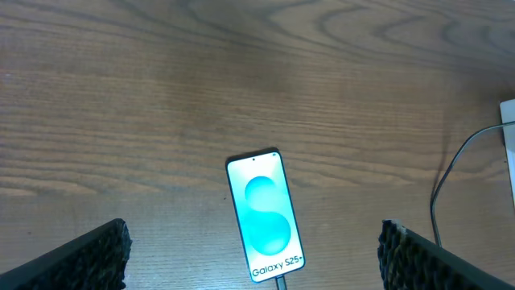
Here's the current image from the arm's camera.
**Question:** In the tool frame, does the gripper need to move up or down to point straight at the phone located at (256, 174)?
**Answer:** down

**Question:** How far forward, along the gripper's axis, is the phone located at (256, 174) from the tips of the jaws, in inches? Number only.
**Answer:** 8.6

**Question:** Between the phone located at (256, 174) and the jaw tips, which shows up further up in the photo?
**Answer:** the phone located at (256, 174)

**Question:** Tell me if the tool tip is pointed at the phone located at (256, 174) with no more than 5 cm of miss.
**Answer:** no

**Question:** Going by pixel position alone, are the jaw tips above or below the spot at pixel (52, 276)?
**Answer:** above

